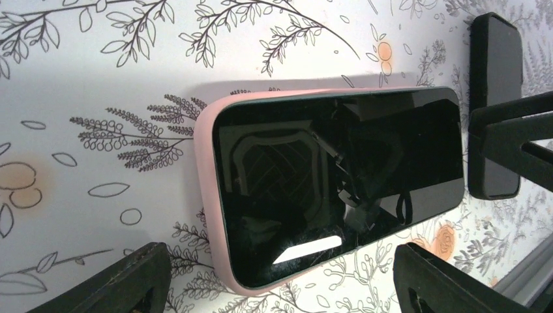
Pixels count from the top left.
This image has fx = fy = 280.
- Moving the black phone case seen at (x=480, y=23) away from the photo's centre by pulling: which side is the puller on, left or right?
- right
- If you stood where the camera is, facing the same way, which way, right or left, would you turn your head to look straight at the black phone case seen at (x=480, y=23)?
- right
